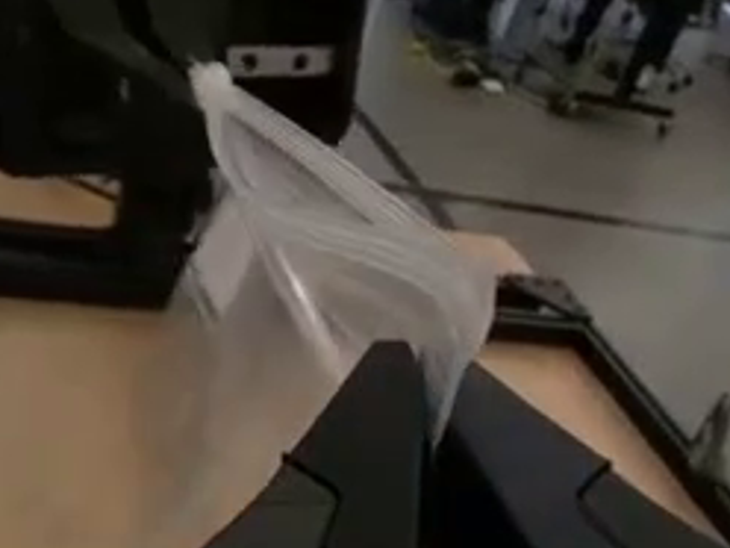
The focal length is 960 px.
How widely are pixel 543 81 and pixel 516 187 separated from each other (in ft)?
4.853

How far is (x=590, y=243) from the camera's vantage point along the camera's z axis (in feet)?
10.651

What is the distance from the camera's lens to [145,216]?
0.657m

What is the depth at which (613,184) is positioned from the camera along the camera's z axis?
12.656 ft

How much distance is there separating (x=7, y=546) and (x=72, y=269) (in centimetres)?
23.2

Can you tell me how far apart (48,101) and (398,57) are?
4444mm

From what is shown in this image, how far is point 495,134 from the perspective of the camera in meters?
3.952

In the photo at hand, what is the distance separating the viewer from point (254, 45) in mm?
313

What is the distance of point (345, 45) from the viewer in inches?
12.97

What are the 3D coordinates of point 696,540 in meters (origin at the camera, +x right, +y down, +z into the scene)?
(0.022, 0.018, 0.066)

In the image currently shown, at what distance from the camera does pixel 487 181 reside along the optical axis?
3491mm

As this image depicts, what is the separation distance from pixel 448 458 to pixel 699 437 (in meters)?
0.686

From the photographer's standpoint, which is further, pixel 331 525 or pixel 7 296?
pixel 7 296

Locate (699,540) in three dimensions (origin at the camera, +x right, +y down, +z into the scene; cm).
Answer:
(2.2, 1.8, 6.6)

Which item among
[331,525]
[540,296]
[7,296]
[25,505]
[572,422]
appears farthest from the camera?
[540,296]

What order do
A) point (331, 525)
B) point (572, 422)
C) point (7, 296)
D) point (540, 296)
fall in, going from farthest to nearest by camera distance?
point (540, 296), point (572, 422), point (7, 296), point (331, 525)

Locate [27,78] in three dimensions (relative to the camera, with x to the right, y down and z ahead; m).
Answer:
(-0.090, -0.052, 0.249)

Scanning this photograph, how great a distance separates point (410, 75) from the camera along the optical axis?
14.341ft

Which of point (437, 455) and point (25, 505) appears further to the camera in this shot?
point (25, 505)

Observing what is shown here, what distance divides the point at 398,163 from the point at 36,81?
3.154 metres

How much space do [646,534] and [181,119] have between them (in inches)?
7.22

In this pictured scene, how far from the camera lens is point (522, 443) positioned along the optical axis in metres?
0.080

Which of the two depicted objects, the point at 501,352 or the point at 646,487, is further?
the point at 501,352
